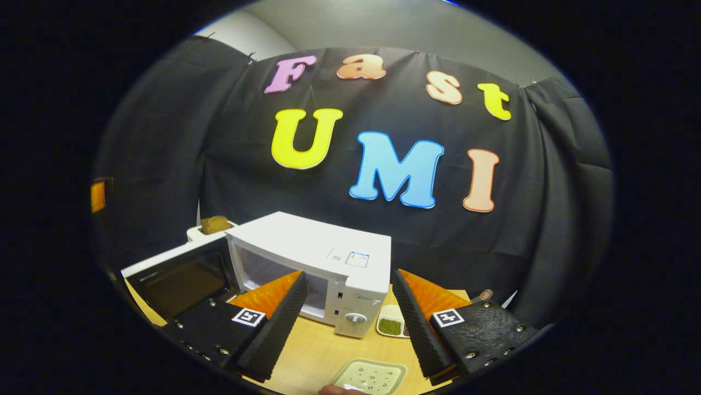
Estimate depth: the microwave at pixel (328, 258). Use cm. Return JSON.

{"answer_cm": 35.3}

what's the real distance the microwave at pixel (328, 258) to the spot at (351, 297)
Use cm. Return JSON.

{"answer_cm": 10.9}

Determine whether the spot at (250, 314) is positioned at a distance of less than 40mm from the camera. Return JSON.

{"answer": false}

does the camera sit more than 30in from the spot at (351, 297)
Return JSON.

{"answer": false}

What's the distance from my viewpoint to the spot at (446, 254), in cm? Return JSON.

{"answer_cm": 62.8}

